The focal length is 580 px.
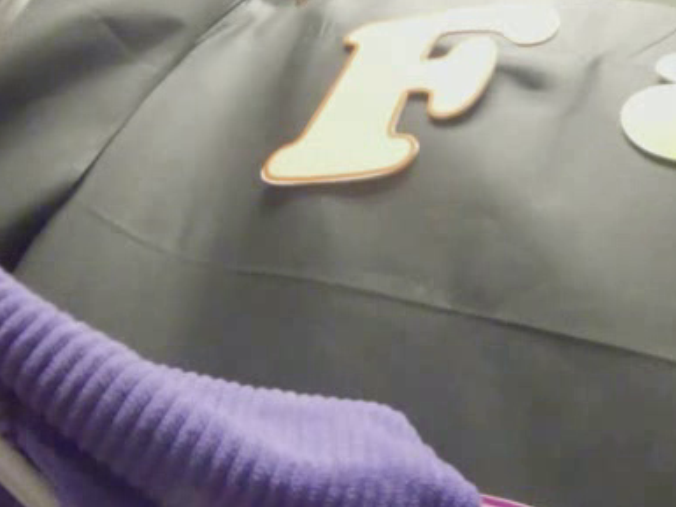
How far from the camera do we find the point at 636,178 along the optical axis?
0.43 m

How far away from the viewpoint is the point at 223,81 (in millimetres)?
766

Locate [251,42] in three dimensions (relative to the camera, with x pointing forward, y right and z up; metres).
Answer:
(0.852, -0.157, 0.391)

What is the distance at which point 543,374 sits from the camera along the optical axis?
1.137 feet

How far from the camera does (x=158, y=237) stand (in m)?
0.59

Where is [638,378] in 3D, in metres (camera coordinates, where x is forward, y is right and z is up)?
(0.317, 0.193, -0.087)

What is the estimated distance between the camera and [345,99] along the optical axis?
0.64 meters

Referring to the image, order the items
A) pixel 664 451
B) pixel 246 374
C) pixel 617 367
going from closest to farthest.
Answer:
pixel 664 451, pixel 617 367, pixel 246 374

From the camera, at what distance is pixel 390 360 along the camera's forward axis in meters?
0.40

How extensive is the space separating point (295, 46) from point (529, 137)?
464 millimetres

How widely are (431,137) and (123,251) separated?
1.141 ft

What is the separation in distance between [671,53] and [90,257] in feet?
2.32

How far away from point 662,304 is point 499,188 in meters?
0.18

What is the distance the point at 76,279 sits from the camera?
0.58 m

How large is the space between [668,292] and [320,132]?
0.41m

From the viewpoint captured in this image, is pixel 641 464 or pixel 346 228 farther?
pixel 346 228

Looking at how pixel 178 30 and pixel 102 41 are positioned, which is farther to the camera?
pixel 178 30

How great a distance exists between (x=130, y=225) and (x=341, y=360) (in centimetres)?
33.6

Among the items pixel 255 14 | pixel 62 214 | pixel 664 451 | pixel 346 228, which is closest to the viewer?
pixel 664 451

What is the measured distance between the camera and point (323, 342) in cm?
43.5

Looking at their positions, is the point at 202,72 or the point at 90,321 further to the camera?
the point at 202,72

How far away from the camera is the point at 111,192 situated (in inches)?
25.54

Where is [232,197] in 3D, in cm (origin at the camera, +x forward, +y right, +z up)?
(60.6, -11.6, 7.2)
